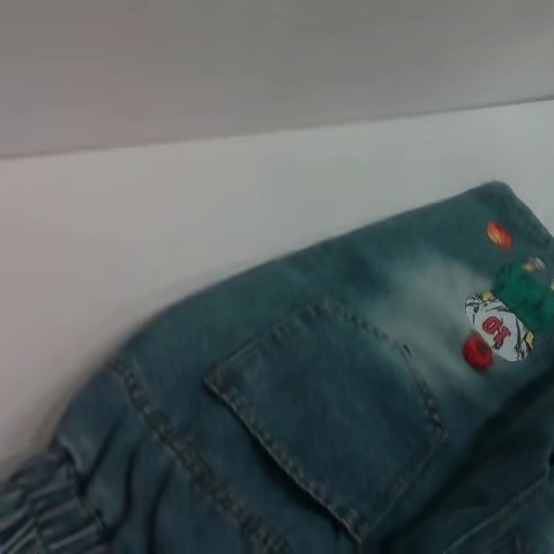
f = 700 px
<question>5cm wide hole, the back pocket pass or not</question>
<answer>No</answer>
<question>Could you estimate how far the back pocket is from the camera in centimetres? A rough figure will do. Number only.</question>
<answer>40</answer>
